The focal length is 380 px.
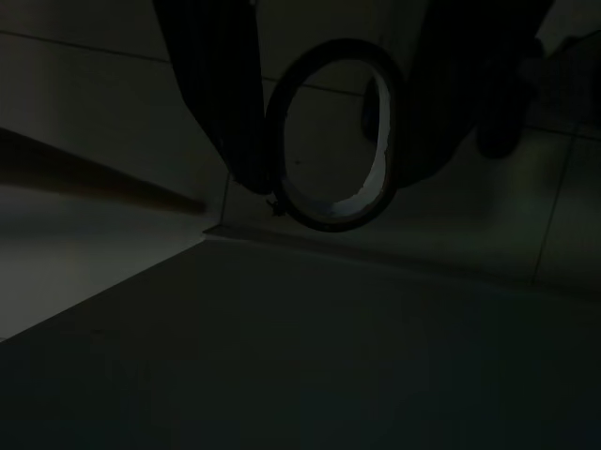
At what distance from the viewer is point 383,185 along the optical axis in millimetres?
89

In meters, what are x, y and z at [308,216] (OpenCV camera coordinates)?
(0.002, -0.001, 0.093)

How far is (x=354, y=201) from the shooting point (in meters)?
0.10

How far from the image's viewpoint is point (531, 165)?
53.1cm

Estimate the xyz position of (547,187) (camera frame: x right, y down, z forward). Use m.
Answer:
(0.351, -0.048, 0.540)

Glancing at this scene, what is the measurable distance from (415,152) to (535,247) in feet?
1.93

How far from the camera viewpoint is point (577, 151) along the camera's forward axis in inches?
20.49

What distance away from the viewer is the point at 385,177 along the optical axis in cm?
8.7

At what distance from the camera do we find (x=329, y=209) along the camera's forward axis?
99 mm

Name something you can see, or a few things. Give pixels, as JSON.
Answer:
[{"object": "dark key ring", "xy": [331, 211]}]

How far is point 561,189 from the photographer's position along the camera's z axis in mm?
539

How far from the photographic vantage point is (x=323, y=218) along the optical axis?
95 millimetres
